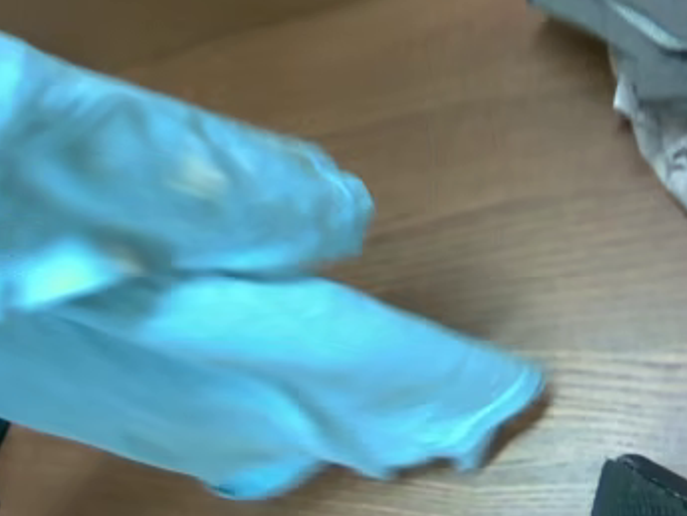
Prompt: What's the z-distance of the point at (482, 44) from the camera?
a) 574 millimetres
b) 363 millimetres
c) 1437 millimetres
d) 908 millimetres
Response: a

Prompt: What's the z-distance of the point at (295, 122) from the camera?
a) 1188 millimetres
b) 624 millimetres
c) 2264 millimetres
Response: b

Prompt: What's the z-distance of the point at (618, 343) from the camera?
a) 108 millimetres
b) 217 millimetres
c) 54 millimetres
d) 435 millimetres
Response: d

Prompt: What's the z-distance of the point at (263, 102) from the camera?
a) 651 millimetres
b) 1407 millimetres
Response: a

Prompt: What's the z-distance of the point at (379, 244) from the camera?
a) 882 millimetres
b) 195 millimetres
c) 323 millimetres
d) 534 millimetres
Response: d

Prompt: What's the z-distance of the point at (492, 369) from the camera?
a) 796 millimetres
b) 1681 millimetres
c) 377 millimetres
Response: c

Prompt: What distance separates the point at (678, 379) from the camera?
a) 414 millimetres
b) 688 millimetres
Response: a

Prompt: What's the length of the vector from the point at (379, 244) to the point at (295, 122)?
a) 168 millimetres
b) 96 millimetres
Response: a

